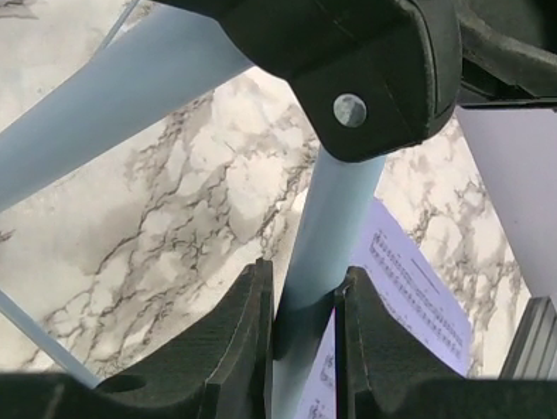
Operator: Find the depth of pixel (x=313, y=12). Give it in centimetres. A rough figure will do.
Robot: It's about 9cm away.
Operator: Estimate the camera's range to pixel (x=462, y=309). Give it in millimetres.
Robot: Depth: 581mm.
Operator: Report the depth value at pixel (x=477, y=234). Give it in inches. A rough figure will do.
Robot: The camera is 26in from pixel (x=477, y=234).
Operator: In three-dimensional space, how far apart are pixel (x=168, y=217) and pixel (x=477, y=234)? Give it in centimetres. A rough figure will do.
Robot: roughly 44cm
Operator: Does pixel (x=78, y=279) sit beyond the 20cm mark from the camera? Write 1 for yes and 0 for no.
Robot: 1
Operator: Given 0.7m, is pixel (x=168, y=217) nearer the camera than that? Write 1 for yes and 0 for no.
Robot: 1
